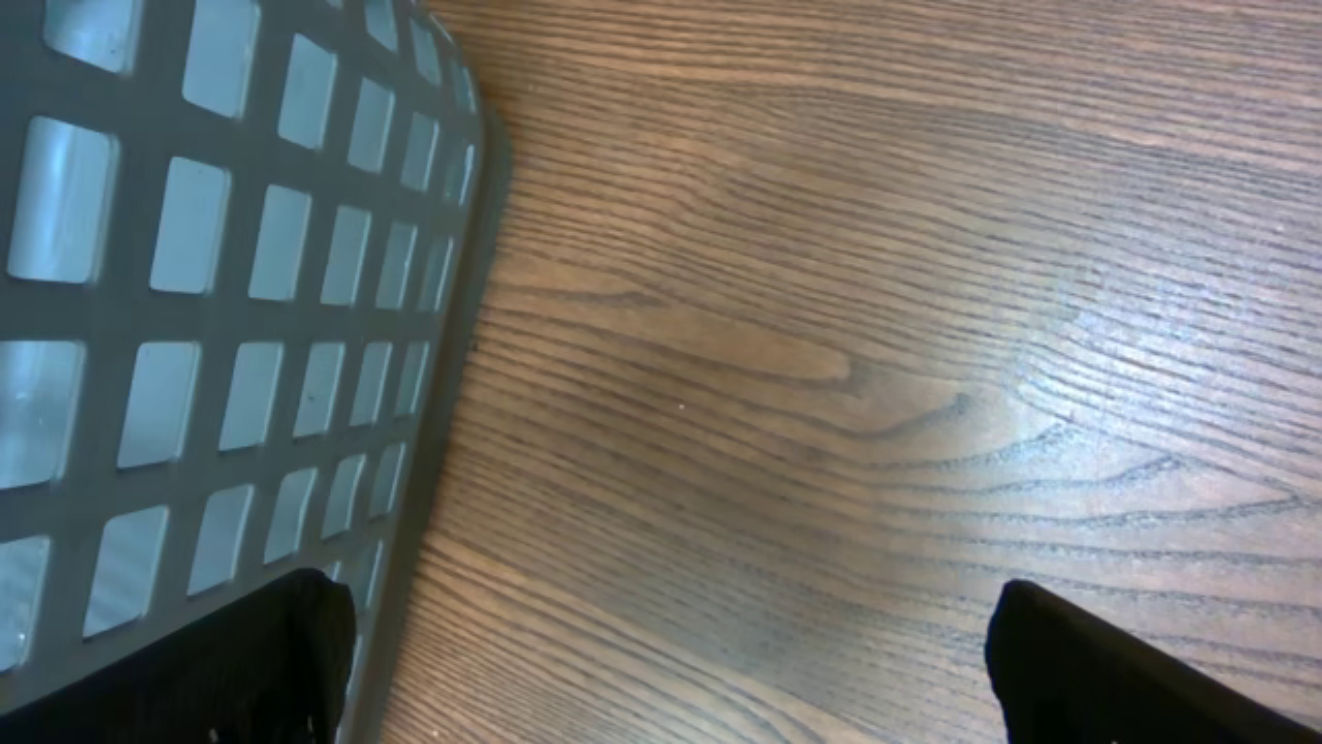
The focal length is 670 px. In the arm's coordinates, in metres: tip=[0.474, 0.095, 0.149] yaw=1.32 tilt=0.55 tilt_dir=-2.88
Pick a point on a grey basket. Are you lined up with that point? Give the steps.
Grey basket: at (255, 151)
Where the gripper would land: (783, 475)
Gap right in the picture ~ -0.094 m
Gap up in the picture ~ 0.079 m
Picture right, in the arm's axes = (cos(yaw), sin(yaw)) = (cos(1.32), sin(1.32)) = (0.248, 0.969)
Picture up, in the arm's axes = (-sin(yaw), cos(yaw)) = (-0.969, 0.248)
Move = gap right * picture right + gap up * picture up = -0.094 * (0.248, 0.969) + 0.079 * (-0.969, 0.248) = (-0.100, -0.071) m
Goal = tip + move = (0.474, 0.095) + (-0.100, -0.071) = (0.374, 0.024) m
Distance to move = sqrt((-0.100)**2 + (-0.071)**2) = 0.123 m
Lined up (within 0.02 m)? 0.123 >= 0.02, so no
